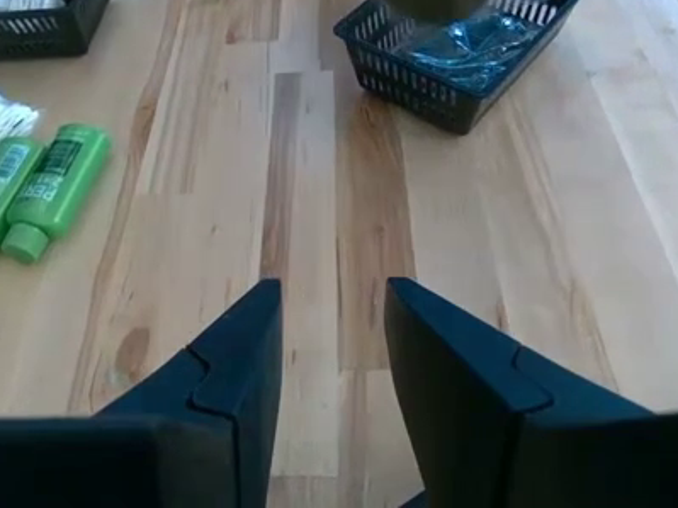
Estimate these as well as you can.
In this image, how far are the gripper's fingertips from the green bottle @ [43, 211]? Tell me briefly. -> The gap from the gripper tips to the green bottle @ [43, 211] is around 0.272 m.
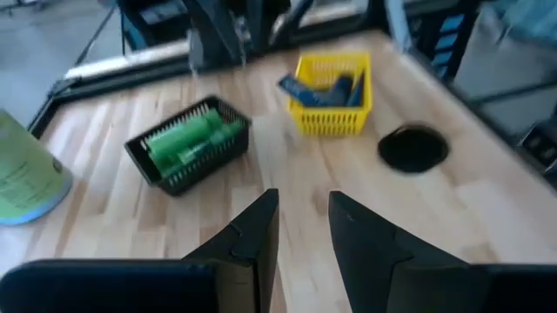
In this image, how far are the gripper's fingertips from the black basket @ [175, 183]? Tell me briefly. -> The gap from the gripper tips to the black basket @ [175, 183] is around 0.292 m.
